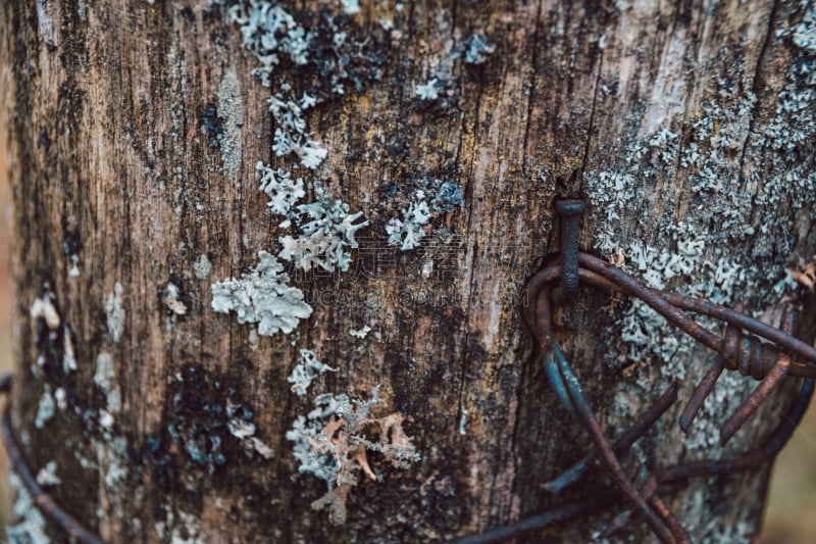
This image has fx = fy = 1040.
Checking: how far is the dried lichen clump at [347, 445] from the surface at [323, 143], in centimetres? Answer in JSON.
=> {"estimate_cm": 7.1}
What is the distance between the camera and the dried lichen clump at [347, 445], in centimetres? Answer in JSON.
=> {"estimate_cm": 23.9}
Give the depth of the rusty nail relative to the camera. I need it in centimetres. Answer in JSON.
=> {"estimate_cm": 22.0}
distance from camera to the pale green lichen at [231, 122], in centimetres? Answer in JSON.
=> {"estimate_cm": 21.6}
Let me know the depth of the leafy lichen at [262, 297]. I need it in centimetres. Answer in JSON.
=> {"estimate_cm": 22.9}
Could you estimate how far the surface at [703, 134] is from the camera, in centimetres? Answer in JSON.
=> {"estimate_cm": 21.6}
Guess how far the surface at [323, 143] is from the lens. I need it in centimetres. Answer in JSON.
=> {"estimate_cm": 21.5}
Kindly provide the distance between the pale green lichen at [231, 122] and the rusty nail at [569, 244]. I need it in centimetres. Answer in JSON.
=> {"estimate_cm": 7.5}
